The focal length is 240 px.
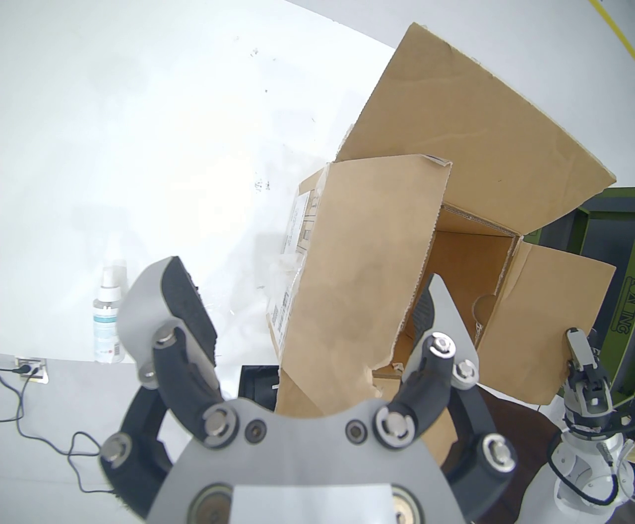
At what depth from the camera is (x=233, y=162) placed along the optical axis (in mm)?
358

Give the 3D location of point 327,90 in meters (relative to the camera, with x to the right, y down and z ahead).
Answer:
(0.029, -0.280, 0.375)

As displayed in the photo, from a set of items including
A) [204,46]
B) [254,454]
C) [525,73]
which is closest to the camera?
[254,454]

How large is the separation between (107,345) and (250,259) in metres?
0.238

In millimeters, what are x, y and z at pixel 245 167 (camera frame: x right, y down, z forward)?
(-99, -148, 365)

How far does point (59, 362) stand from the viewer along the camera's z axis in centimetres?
82.7

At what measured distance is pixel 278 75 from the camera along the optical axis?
1.147ft

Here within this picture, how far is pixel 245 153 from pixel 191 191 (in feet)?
0.326

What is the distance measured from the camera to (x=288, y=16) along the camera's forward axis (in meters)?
0.334

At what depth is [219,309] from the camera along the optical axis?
1.299ft

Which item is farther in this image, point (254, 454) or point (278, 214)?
point (278, 214)

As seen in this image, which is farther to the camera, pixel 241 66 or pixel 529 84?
pixel 529 84

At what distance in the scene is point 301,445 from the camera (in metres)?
0.055

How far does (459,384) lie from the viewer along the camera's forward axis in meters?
0.079

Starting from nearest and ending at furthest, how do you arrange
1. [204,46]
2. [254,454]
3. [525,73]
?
[254,454] → [204,46] → [525,73]

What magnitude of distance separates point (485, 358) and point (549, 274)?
0.151 meters

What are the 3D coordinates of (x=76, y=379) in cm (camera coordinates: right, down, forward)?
(-91.2, 45.3, 85.5)

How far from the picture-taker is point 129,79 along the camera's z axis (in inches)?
11.67

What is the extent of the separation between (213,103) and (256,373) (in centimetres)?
81.3

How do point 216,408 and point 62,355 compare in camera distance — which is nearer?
point 216,408

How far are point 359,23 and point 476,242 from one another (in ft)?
3.573

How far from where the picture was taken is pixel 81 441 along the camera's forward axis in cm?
89.5

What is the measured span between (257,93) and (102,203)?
0.907 feet
